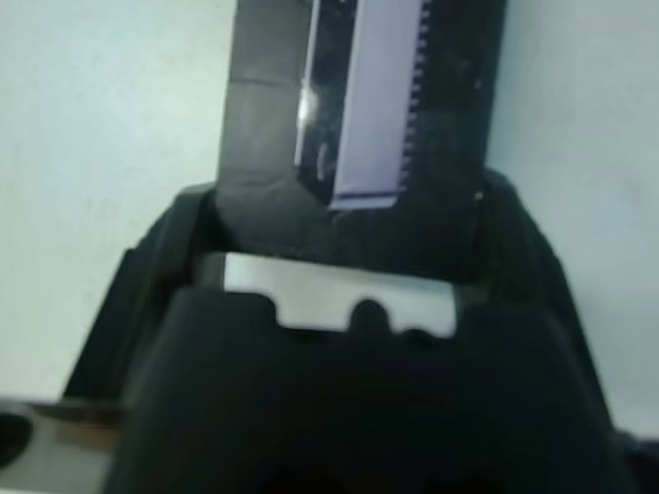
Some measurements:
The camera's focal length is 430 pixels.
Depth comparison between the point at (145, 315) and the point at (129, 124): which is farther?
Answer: the point at (129, 124)
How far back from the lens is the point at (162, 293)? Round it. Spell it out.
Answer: seven centimetres
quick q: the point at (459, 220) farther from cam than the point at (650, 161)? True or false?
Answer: false
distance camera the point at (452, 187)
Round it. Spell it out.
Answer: nine centimetres
